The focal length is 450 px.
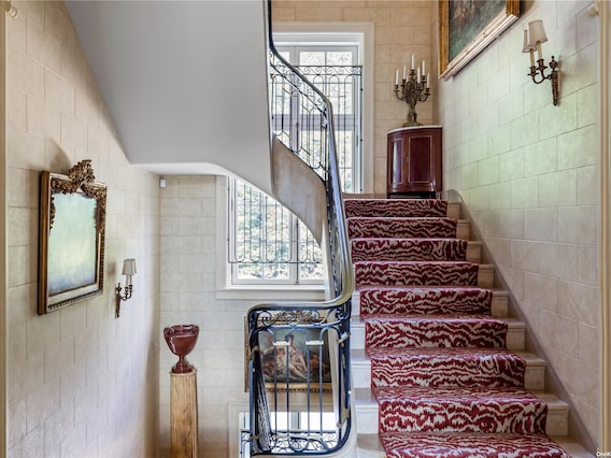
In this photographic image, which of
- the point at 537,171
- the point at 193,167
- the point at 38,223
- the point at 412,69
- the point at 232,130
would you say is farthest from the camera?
the point at 412,69

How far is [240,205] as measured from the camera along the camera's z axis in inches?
208

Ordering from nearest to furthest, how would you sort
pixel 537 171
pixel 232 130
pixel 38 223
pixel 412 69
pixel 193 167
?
pixel 38 223 → pixel 537 171 → pixel 232 130 → pixel 193 167 → pixel 412 69

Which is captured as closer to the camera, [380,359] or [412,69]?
[380,359]

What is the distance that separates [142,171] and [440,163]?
2.99 meters

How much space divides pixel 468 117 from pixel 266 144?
185 cm

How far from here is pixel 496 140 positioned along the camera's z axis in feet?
11.1

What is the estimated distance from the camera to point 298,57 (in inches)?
212

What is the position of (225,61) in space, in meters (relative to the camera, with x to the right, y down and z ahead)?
(-0.52, -1.08, 2.89)

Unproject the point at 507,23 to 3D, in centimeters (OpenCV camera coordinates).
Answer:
(141, -144, 319)

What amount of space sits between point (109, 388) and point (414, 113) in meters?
4.02

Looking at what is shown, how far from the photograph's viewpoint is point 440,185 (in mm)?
4706

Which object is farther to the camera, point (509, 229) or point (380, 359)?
point (509, 229)

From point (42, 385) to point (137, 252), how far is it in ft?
6.15

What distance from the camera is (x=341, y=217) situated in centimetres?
278

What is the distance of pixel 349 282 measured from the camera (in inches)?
90.1

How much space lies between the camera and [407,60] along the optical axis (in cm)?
526

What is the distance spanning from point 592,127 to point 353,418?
1871 millimetres

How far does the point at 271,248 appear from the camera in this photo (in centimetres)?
534

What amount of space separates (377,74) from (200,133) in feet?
8.77

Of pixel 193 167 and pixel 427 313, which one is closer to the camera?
pixel 427 313

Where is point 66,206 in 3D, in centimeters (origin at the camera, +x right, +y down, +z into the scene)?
(-139, -13, 257)

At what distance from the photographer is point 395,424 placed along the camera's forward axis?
2.36m
